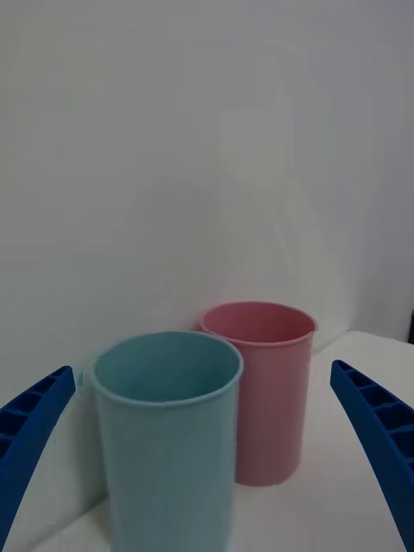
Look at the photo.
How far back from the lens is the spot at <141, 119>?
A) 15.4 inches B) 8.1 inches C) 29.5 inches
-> A) 15.4 inches
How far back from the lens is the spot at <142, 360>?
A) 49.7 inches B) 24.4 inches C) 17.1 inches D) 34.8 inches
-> C) 17.1 inches
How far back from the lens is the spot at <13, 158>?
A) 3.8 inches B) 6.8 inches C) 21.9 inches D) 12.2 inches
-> D) 12.2 inches
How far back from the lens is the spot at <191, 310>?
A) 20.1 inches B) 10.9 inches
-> A) 20.1 inches
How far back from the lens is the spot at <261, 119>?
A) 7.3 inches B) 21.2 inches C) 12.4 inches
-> B) 21.2 inches
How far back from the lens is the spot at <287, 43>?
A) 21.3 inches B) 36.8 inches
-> A) 21.3 inches
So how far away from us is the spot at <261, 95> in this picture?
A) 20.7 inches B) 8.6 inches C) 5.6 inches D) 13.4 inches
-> A) 20.7 inches
